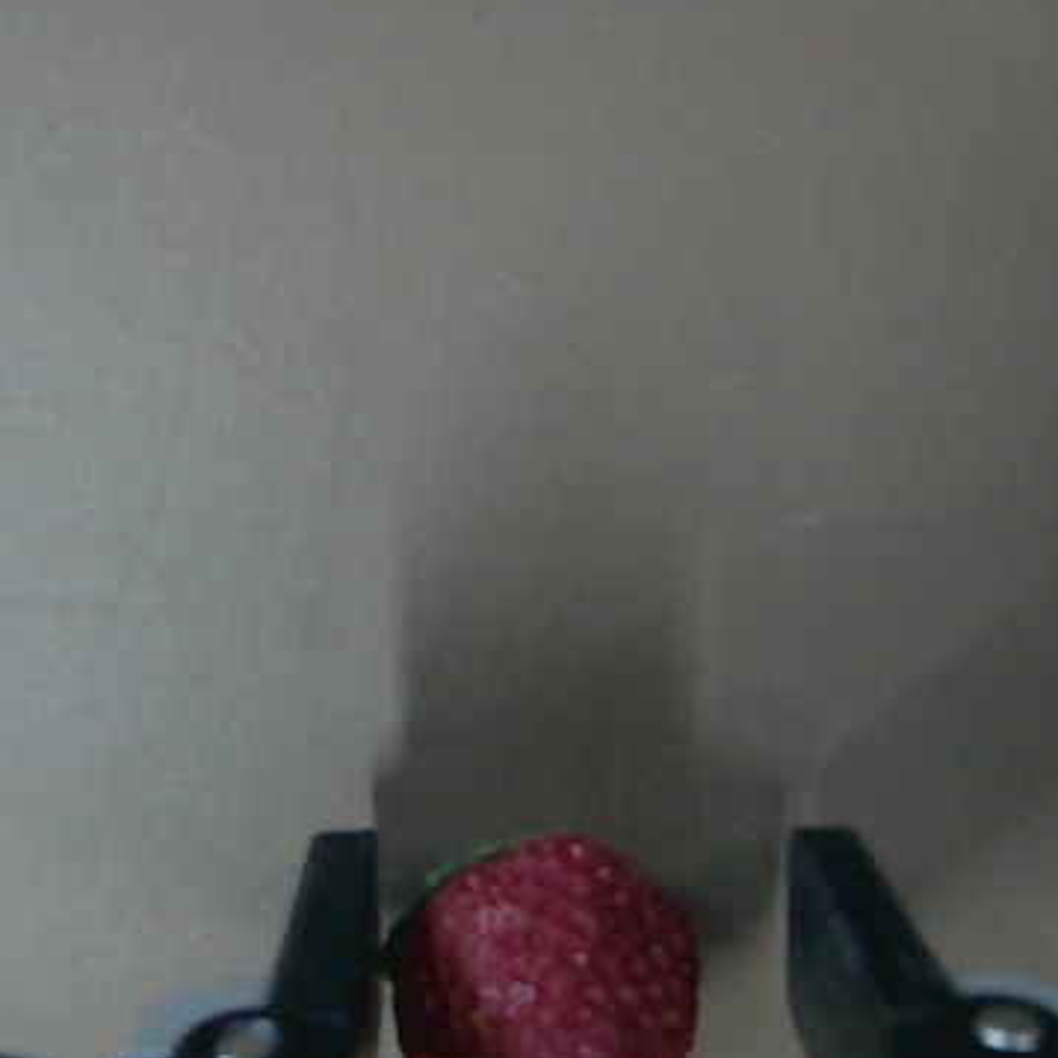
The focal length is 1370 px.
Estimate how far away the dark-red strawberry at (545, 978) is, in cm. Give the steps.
Physical size: about 3.1 cm
Endpoints: (394, 978), (698, 978)
Apparent size = 698 - 394 = 304 px
Depth = focal length * physical size / apparent size = 1370 * 3.1 / 304 = 14.0 cm
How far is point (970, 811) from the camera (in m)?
0.156
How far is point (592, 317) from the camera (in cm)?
14.5
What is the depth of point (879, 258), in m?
0.143
